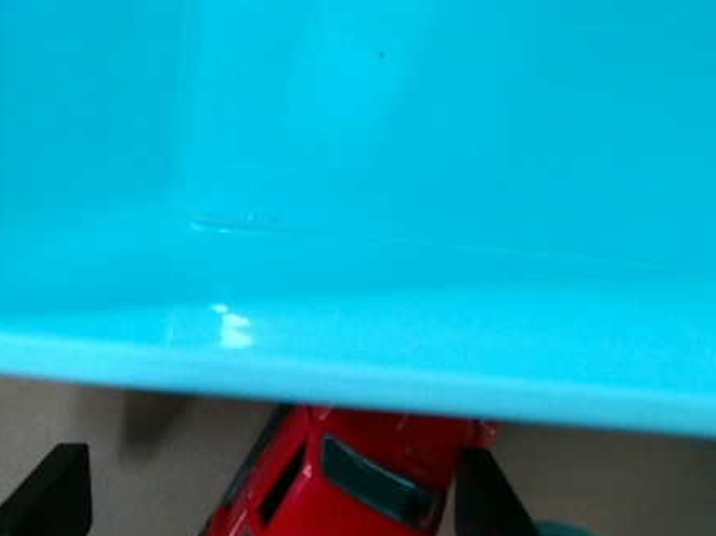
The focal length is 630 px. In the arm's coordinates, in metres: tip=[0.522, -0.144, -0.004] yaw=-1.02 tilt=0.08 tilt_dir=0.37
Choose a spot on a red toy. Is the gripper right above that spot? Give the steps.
Red toy: pixel (324, 517)
Spot straight below the gripper: (277, 462)
Gap right in the picture ≈ 0.011 m
Gap up in the picture ≈ -0.001 m
Picture right, in the arm's axes = (cos(yaw), sin(yaw)) = (cos(-1.02), sin(-1.02)) = (0.523, -0.852)
Picture up, in the arm's axes = (-sin(yaw), cos(yaw)) = (0.852, 0.523)
Move = gap right × picture right + gap up × picture up = 0.011 × (0.523, -0.852) + (-0.001) × (0.852, 0.523) = (0.005, -0.010) m
Target = tip + move = (0.522, -0.144) + (0.005, -0.010) = (0.527, -0.154) m
Length of the move = √(0.005² + (-0.010)²) = 0.011 m
Lined up (within 0.02 m)? 0.011 < 0.02, so yes
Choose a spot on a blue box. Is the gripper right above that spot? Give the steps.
Blue box: pixel (283, 330)
Spot straight below the gripper: (277, 462)
Gap right in the picture ≈ 0.005 m
Gap up in the picture ≈ 0.050 m
Picture right, in the arm's axes = (cos(yaw), sin(yaw)) = (cos(-1.02), sin(-1.02)) = (0.523, -0.852)
Picture up, in the arm's axes = (-sin(yaw), cos(yaw)) = (0.852, 0.523)
Move = gap right × picture right + gap up × picture up = 0.005 × (0.523, -0.852) + 0.050 × (0.852, 0.523) = (0.045, 0.022) m
Target = tip + move = (0.522, -0.144) + (0.045, 0.022) = (0.567, -0.122) m
Length of the move = √(0.045² + 0.022²) = 0.050 m
Lined up (within 0.02 m)? 0.050 ≥ 0.02, so no
